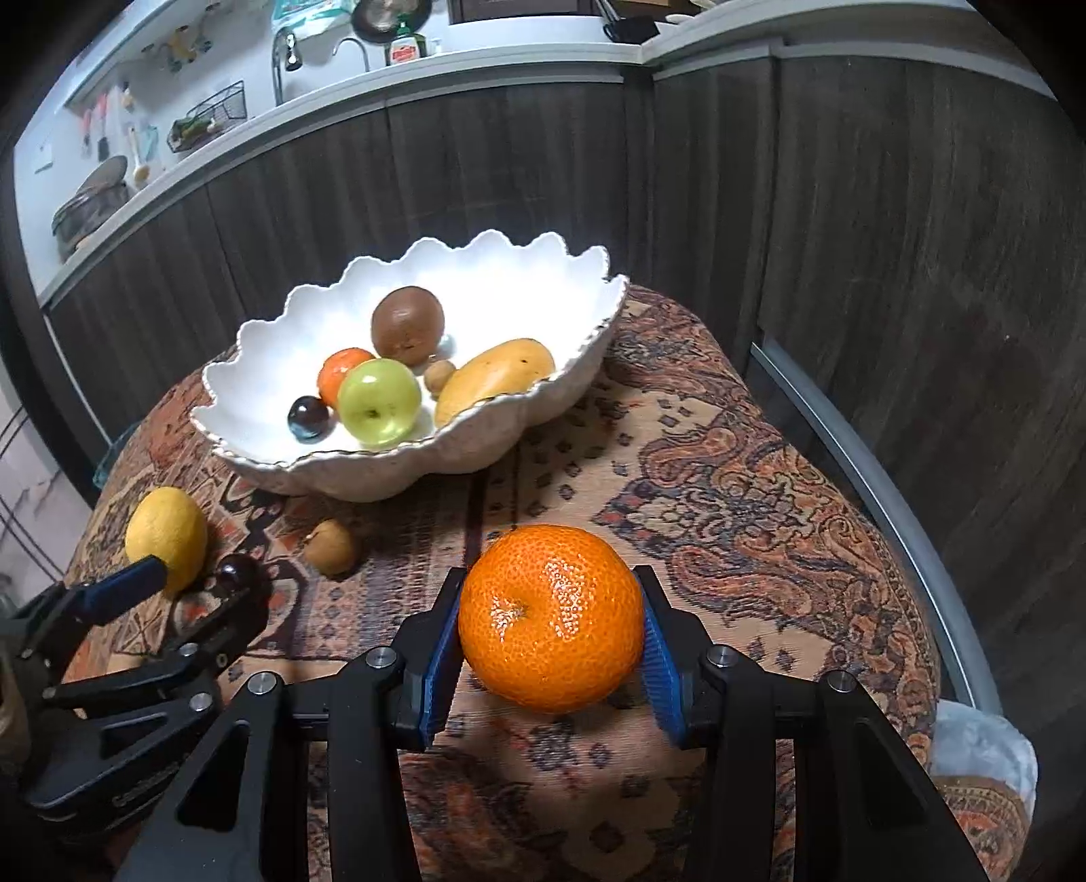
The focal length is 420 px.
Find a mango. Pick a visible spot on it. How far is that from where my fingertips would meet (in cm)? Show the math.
Where the fingertips would meet: at (552, 582), depth ≈ 12.9 cm
Mango: at (514, 366), depth ≈ 20.7 cm
Ahead = object depth − fingertip depth = 20.7 − 12.9 = 7.8 cm
Right of the fingertips ≈ -1.8 cm
Down from the fingertips ≈ -8.7 cm
Total distance = √(ahead² + right² + down²) = √(7.8² + (-1.8)² + (-8.7)²) = 11.8 cm
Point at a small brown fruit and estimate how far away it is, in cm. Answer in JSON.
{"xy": [330, 549], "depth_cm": 16.5}
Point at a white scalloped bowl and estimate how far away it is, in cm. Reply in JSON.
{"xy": [499, 292], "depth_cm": 32.0}
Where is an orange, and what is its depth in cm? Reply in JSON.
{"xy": [552, 620], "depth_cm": 8.5}
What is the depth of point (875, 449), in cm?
25.6
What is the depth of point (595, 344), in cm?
16.9
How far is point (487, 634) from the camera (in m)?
0.09
